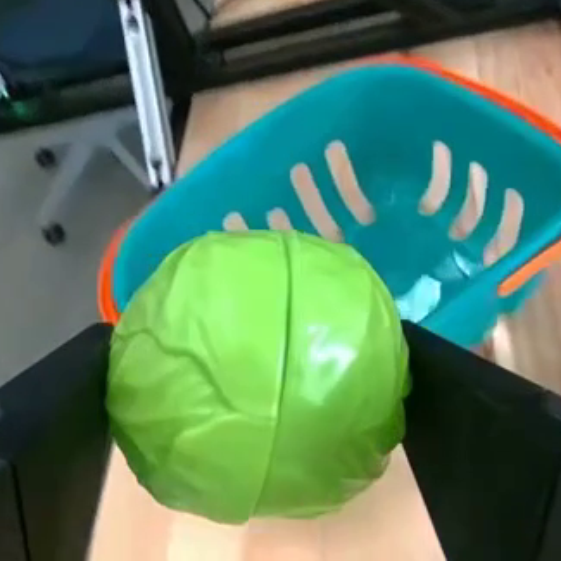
approach-axis distance from the gripper tips to the tupperware ... 0.17 m
fingertip aim correction toward the tupperware ... 0.15 m to the right and 0.01 m up
gripper tip distance to the green cabbage ... 0.03 m
